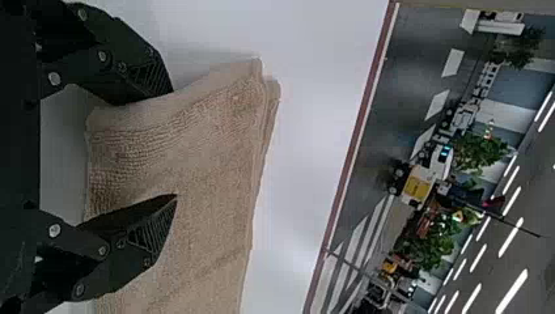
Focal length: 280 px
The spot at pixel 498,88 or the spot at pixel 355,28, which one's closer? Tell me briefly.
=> The nearer one is the spot at pixel 355,28.
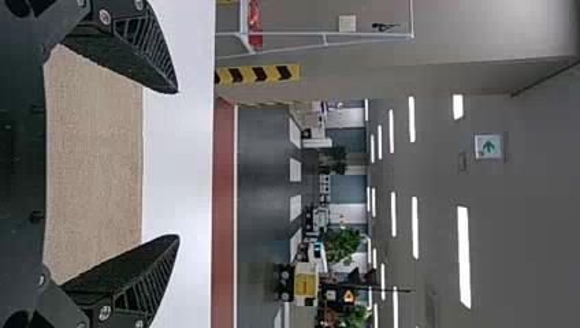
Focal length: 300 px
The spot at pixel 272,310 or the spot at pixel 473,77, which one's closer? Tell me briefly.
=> The nearer one is the spot at pixel 473,77.
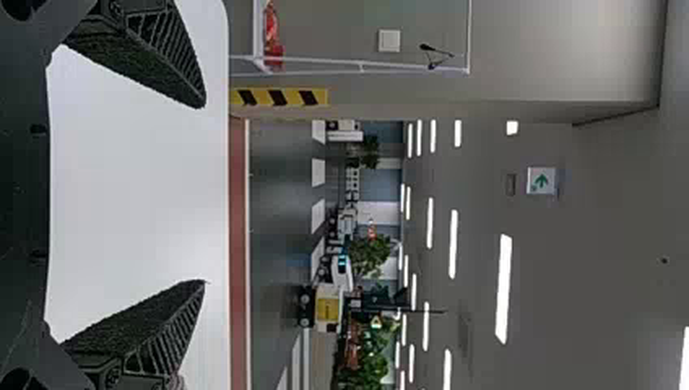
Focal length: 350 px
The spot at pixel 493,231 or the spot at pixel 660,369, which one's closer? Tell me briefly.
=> The nearer one is the spot at pixel 660,369.
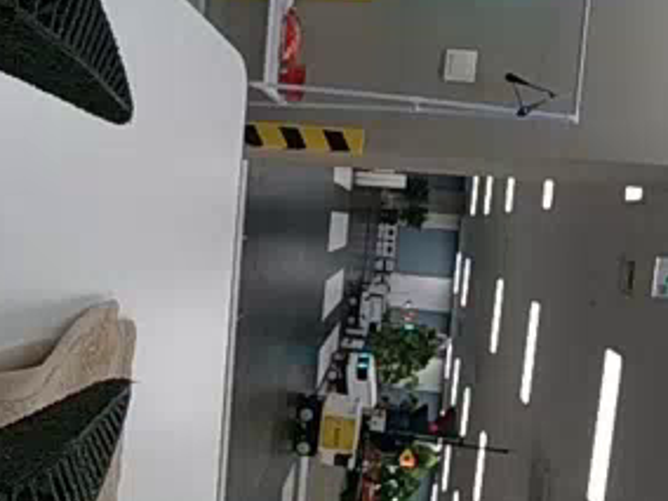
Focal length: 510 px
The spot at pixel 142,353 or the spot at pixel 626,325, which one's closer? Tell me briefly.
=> The nearer one is the spot at pixel 142,353.
